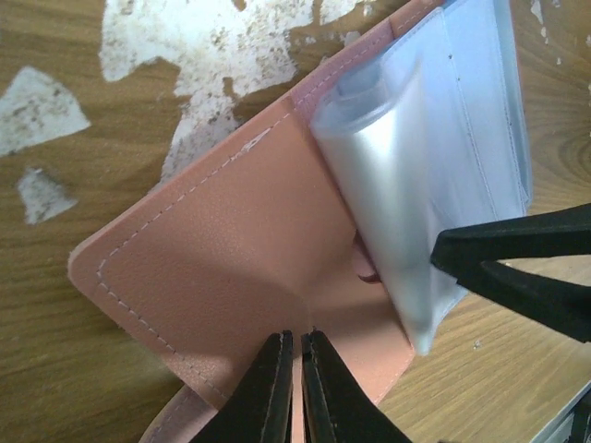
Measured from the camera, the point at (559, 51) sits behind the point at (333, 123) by 9.0 cm.
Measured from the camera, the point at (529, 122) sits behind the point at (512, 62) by 3.6 cm.
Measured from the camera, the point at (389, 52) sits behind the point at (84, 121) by 2.9 cm.
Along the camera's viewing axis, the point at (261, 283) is 8.9 cm out.
